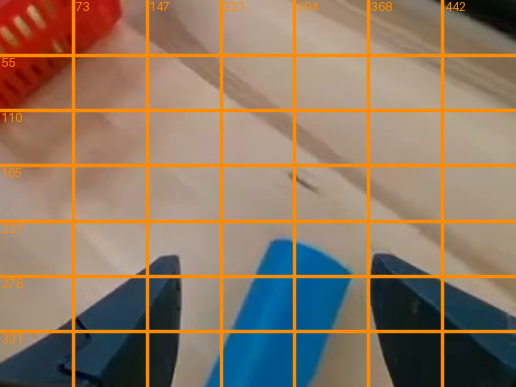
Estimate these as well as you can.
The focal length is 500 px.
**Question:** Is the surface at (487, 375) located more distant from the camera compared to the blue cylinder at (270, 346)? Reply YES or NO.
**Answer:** NO.

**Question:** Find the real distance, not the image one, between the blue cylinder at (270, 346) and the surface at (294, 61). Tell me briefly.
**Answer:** It comes to 13.3 cm.

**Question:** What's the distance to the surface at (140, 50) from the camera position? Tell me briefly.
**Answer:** The surface at (140, 50) sits about 24.7 cm away.

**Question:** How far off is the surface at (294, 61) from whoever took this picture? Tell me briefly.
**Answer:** 23.3 cm or so.

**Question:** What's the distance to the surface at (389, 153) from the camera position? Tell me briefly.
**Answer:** It's 20.9 cm away.

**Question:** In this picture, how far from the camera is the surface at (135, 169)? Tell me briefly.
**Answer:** Depth: 22.1 cm.

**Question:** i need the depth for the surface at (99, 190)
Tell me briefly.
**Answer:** The surface at (99, 190) sits about 21.8 cm away.

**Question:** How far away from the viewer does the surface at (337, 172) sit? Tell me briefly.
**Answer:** Roughly 20.8 cm from the viewpoint.

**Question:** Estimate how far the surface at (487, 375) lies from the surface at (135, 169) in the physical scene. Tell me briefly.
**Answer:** Close to 18.0 cm.

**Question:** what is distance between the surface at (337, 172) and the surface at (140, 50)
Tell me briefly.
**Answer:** That's roughly 11.8 cm.

